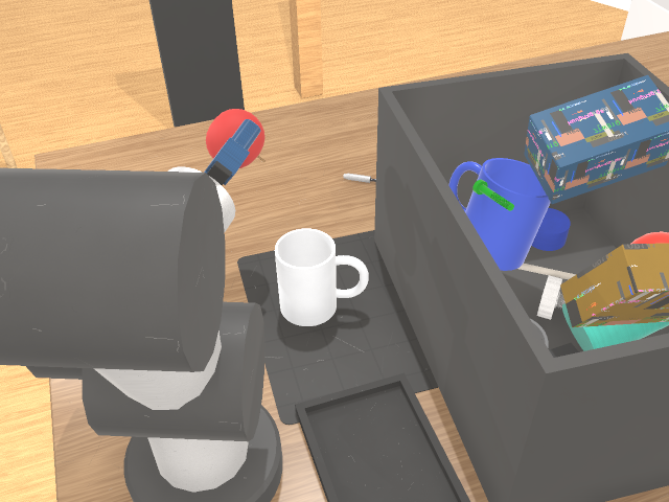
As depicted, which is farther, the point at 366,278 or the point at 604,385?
the point at 366,278

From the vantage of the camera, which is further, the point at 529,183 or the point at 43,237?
the point at 529,183

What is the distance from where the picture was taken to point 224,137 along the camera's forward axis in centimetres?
74.8

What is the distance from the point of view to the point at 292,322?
810 millimetres

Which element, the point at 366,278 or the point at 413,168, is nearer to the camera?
the point at 413,168

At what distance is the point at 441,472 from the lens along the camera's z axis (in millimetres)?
665

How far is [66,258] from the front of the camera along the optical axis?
0.339 meters

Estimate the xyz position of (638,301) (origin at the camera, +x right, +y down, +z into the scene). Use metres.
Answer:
(0.231, 0.038, 0.537)

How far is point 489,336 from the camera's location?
57.0 centimetres

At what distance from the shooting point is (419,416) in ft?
2.296

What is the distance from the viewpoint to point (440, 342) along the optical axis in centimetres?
70.6

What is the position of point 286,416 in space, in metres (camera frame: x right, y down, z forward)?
(-0.048, 0.168, 0.717)

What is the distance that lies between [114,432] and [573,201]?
0.660 m

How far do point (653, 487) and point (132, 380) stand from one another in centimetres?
48.7

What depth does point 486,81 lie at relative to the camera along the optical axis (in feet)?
2.564

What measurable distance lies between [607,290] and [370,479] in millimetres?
280

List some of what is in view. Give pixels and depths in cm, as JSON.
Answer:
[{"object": "mug", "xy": [501, 222], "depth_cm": 74.6}, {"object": "cylinder", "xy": [552, 231], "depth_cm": 87.4}, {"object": "bolt", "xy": [490, 194], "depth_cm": 72.2}]

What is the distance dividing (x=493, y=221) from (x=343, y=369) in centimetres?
22.6
